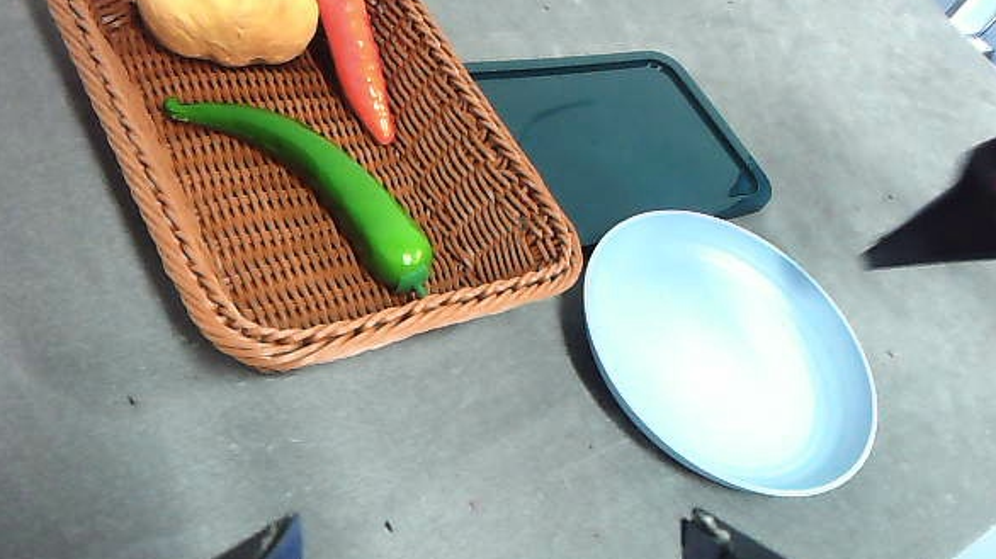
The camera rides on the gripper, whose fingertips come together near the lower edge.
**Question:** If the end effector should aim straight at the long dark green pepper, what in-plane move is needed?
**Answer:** left by 8.7 cm / up by 3.2 cm

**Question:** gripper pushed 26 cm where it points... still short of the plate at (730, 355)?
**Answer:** yep

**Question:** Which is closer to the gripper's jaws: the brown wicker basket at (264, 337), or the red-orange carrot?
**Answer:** the brown wicker basket

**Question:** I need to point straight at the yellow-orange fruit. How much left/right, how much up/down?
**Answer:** left by 13.7 cm / up by 10.9 cm

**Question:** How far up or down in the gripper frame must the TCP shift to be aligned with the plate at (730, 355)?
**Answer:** down by 8.1 cm

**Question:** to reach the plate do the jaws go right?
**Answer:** yep

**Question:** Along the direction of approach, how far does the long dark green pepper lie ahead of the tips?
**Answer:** 28.5 cm

